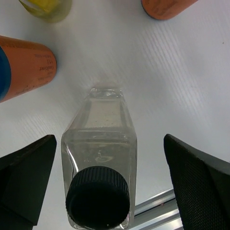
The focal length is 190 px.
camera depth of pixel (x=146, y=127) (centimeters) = 28
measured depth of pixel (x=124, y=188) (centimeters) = 10
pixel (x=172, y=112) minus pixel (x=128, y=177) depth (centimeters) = 16
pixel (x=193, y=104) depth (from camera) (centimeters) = 27
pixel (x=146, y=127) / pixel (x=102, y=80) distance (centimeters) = 9
